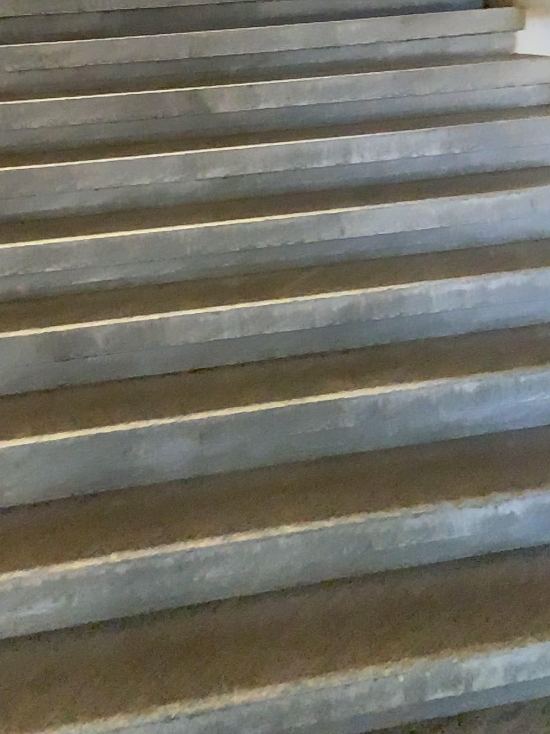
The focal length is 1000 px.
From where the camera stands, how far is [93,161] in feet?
9.82

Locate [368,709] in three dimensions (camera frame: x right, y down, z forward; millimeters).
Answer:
(180, 659, 1993)

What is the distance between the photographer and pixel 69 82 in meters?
3.24

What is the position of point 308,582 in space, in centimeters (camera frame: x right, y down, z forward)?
(7, 46, 219)

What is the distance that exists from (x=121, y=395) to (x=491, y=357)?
0.94m

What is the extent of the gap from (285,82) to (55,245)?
110 cm

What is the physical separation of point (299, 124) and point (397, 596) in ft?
5.51

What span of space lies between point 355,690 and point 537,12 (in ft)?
9.11

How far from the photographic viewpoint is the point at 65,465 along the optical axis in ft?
7.36

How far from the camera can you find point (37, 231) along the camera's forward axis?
2.76 metres

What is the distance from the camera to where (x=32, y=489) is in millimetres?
2243

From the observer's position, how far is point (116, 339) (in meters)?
2.51

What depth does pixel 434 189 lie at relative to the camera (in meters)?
3.06

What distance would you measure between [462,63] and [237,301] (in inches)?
55.7

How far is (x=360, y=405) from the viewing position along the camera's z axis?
7.95 feet

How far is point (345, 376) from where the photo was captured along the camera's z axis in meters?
2.49

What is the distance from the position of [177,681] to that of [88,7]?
99.8 inches

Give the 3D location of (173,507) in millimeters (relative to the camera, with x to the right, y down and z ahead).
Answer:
(-229, 313, 2245)
